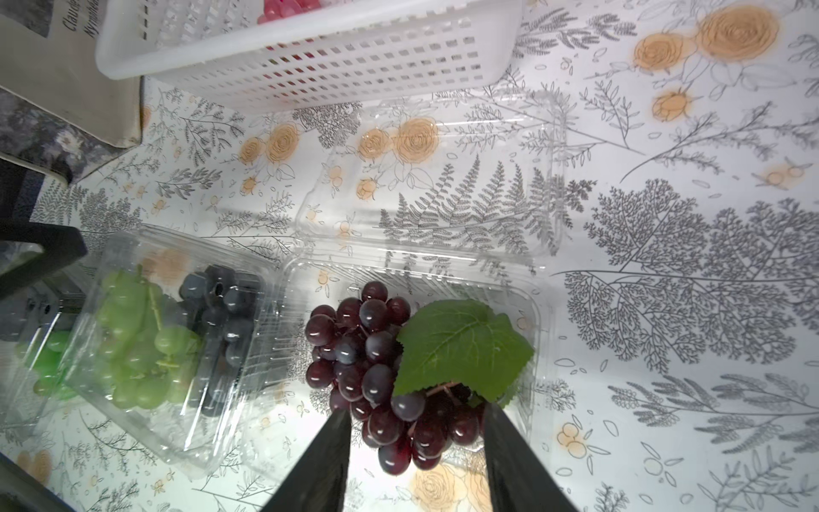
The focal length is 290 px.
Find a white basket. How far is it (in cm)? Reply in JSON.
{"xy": [353, 56], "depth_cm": 19.2}
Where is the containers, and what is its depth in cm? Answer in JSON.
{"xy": [442, 268], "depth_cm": 21.3}
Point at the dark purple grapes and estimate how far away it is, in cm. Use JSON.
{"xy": [367, 353], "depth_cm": 15.8}
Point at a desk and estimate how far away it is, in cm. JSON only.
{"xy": [664, 265], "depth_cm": 17.0}
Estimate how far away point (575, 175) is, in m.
0.196
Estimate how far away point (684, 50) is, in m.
0.188
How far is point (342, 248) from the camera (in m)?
0.244
